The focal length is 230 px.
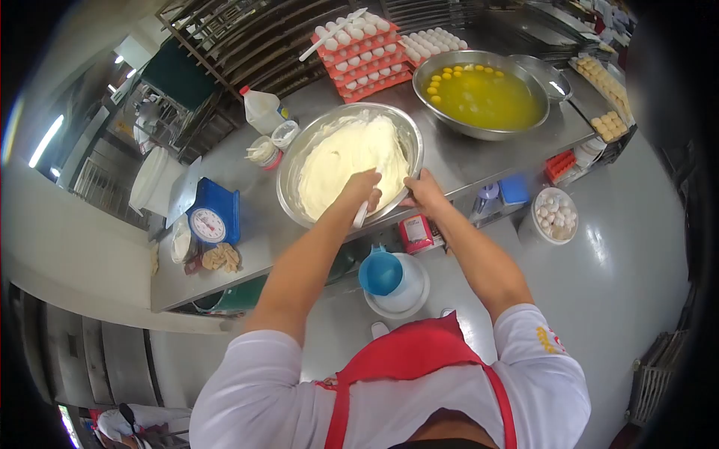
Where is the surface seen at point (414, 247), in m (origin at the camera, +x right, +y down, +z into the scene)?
(0.330, 0.103, 1.202)

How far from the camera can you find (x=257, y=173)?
90.4 cm

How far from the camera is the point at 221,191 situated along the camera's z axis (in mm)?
817

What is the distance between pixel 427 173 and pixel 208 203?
2.468 ft

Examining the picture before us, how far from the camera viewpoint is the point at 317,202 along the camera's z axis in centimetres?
65.0

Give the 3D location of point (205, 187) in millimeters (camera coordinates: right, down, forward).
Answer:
(-559, -158, 731)

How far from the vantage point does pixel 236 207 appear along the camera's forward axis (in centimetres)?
87.4

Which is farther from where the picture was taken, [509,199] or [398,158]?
[509,199]

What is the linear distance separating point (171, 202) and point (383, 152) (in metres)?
0.821

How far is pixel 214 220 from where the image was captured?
2.510ft

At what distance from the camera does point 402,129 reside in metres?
0.598

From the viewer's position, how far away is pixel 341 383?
0.216 m

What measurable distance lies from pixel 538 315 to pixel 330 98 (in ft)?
3.330

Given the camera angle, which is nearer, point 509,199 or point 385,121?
point 385,121

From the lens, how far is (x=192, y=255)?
86.8cm

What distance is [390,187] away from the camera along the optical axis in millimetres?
574

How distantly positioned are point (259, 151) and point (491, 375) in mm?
969

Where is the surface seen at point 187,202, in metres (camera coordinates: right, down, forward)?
(-0.567, -0.088, 0.635)

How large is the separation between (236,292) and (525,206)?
1.635 metres

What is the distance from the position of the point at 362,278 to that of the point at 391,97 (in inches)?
28.17
